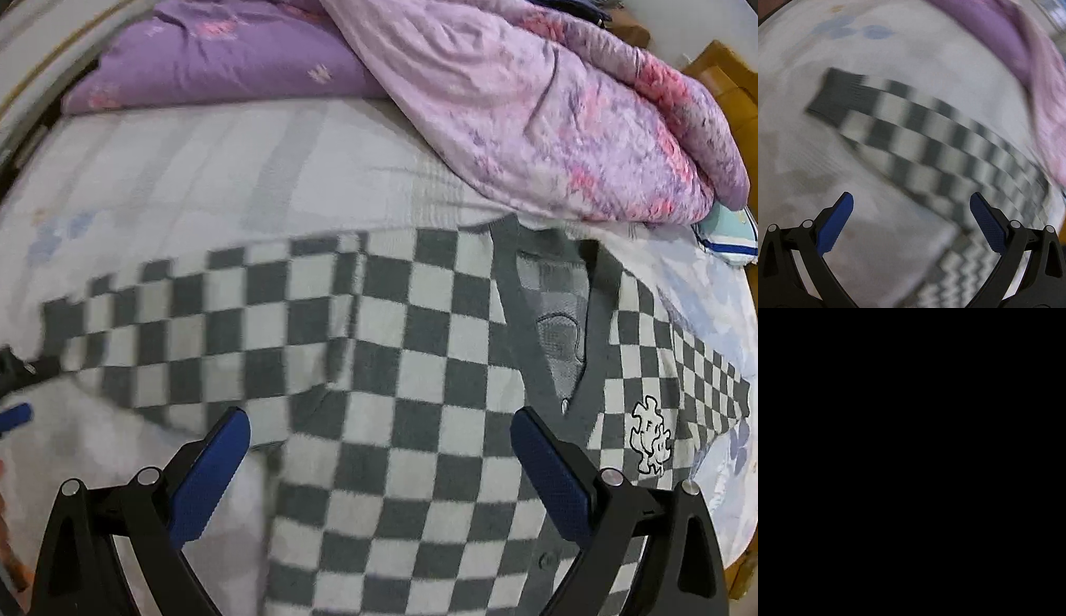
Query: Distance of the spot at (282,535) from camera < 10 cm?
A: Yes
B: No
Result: B: No
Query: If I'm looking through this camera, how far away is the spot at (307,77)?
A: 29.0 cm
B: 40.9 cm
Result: B: 40.9 cm
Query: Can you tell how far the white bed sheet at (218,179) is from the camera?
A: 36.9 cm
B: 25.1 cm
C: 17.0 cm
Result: A: 36.9 cm
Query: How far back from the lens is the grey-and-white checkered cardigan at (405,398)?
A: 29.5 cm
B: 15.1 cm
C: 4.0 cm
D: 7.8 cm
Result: A: 29.5 cm
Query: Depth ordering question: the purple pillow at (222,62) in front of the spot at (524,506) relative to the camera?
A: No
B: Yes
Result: A: No
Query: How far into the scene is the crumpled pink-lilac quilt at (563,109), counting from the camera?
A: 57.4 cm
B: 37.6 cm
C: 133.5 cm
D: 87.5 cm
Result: B: 37.6 cm
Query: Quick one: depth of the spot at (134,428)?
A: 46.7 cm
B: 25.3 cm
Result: B: 25.3 cm
